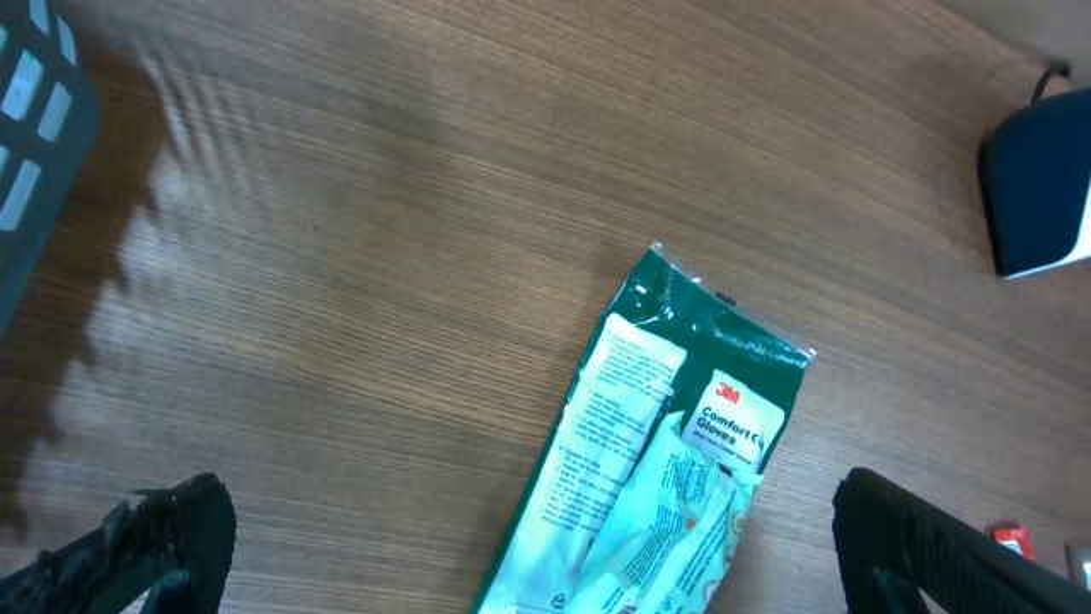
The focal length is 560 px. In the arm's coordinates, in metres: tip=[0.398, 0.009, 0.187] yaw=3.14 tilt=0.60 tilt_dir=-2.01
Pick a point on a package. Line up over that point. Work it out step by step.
Package: at (684, 360)
Spot straight below the gripper: (438, 402)
Offset right in the picture ~ 0.135 m
Offset up in the picture ~ 0.022 m
Picture right, in the arm's axes = (cos(yaw), sin(yaw)) = (cos(3.14), sin(3.14)) = (-1.000, 0.002)
Picture up, in the arm's axes = (-sin(yaw), cos(yaw)) = (-0.002, -1.000)
Move = offset right * picture right + offset up * picture up = 0.135 * (-1.000, 0.002) + 0.022 * (-0.002, -1.000) = (-0.135, -0.022) m
Goal = tip + move = (0.398, 0.009) + (-0.135, -0.022) = (0.263, -0.013) m
Distance to move = sqrt((-0.135)**2 + (-0.022)**2) = 0.137 m
Already lined up (within 0.02 m)? 0.137 >= 0.02, so no
